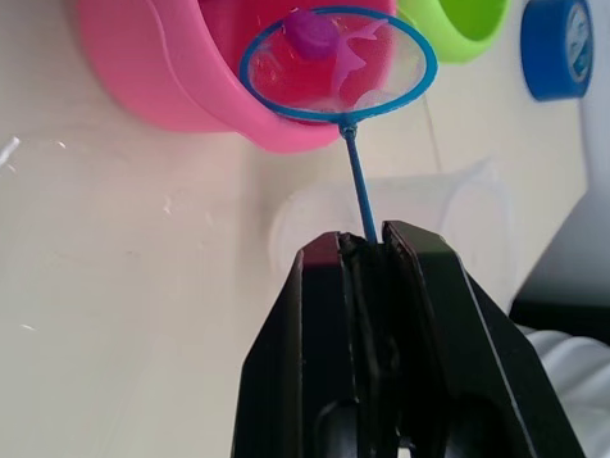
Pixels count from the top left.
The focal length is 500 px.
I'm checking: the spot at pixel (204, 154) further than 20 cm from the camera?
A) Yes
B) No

A

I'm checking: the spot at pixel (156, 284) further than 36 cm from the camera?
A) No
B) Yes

A

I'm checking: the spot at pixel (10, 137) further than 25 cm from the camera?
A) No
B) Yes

A

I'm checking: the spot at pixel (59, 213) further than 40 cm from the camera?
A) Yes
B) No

B

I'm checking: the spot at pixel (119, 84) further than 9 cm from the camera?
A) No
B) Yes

B

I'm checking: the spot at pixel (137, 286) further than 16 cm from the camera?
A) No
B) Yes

B

